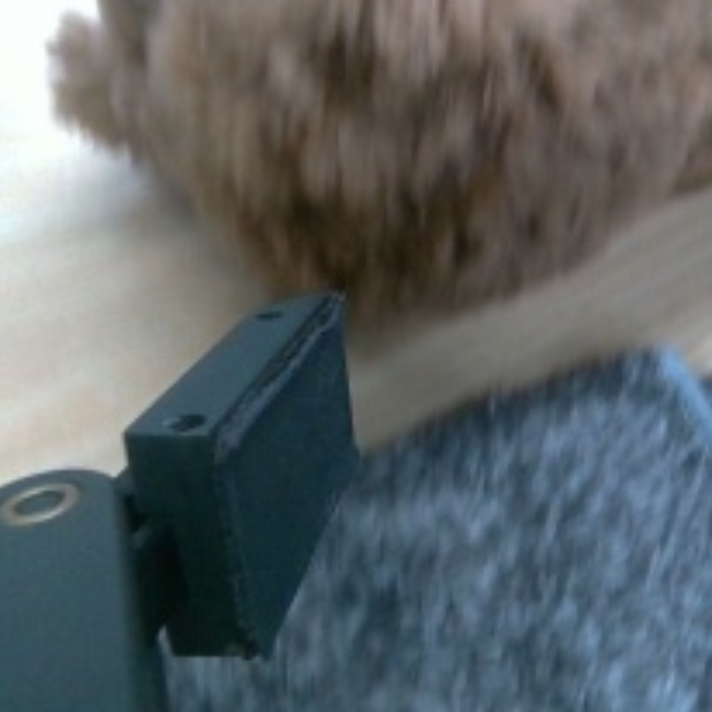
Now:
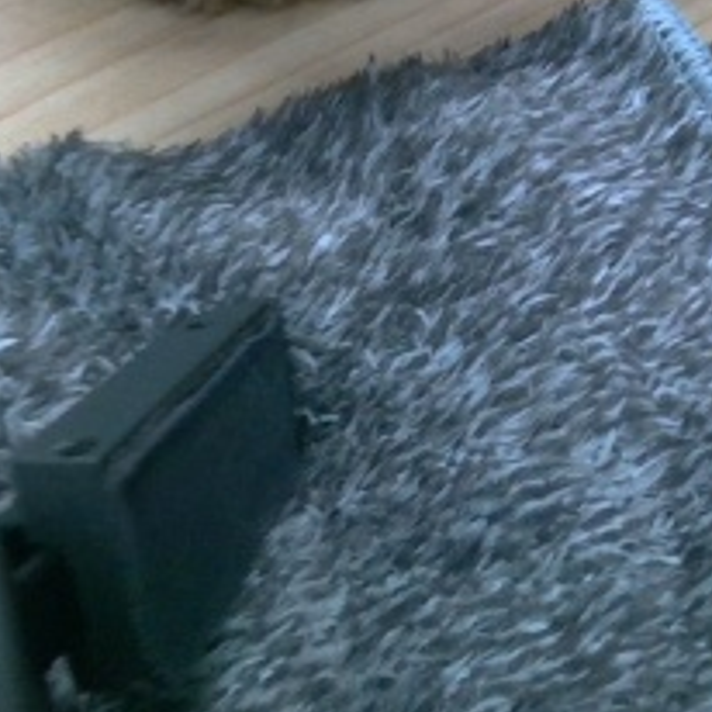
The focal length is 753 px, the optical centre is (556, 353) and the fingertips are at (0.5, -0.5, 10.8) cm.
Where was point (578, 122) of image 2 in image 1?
[624, 442]
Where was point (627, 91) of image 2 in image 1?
[655, 422]
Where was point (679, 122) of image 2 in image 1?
[688, 447]
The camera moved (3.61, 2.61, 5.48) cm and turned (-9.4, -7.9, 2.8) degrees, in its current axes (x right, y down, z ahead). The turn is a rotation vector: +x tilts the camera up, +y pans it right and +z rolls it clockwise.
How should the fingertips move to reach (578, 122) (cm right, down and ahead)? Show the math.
Same point in image 1: (624, 442)
Lens distortion: small
With the camera's turn undone = (624, 442) rotated by (9.4, 7.9, -2.8) degrees = (732, 312)
Parallax in y = 312 - 122 = 190 px
Pixels from centre = 312 - 353 = -41 px
Depth = (focal length × move down - pixels from centre × move ahead) / parallax = (753 × 2.61 - (-41) × 5.48) / 190 = (1965.33 - (-224.68)) / 190 = 2190.01 / 190 = 11.5 cm
Right of the camera = (x - centre x) × depth / focal length = (578 - 556) × 11.5 / 753 = 0.3 cm
Down from the camera = (y - centre y) × depth / focal length = (122 - 353) × 11.5 / 753 = -3.5 cm
Offset = (right, down, depth) - fingertips = (0.3, -3.5, 11.5) - (0.5, -0.5, 10.8) = (-0.2, -3.0, 0.7) cm
Between the fingers? no
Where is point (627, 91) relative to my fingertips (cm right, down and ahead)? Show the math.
Same point in image 1: (655, 422)
Lens distortion: small
With the camera's turn undone = (655, 422) rotated by (9.4, 7.9, -2.8) degrees = (764, 291)
Parallax in y = 291 - 91 = 200 px
Pixels from centre = 291 - 353 = -62 px
Depth = (focal length × move down - pixels from centre × move ahead) / parallax = (753 × 2.61 - (-62) × 5.48) / 200 = (1965.33 - (-339.76)) / 200 = 2305.09 / 200 = 11.5 cm
Right of the camera = (x - centre x) × depth / focal length = (627 - 556) × 11.5 / 753 = 1.1 cm
Down from the camera = (y - centre y) × depth / focal length = (91 - 353) × 11.5 / 753 = -4.0 cm
Offset = (right, down, depth) - fingertips = (1.1, -4.0, 11.5) - (0.5, -0.5, 10.8) = (0.6, -3.5, 0.7) cm
Between the fingers? no
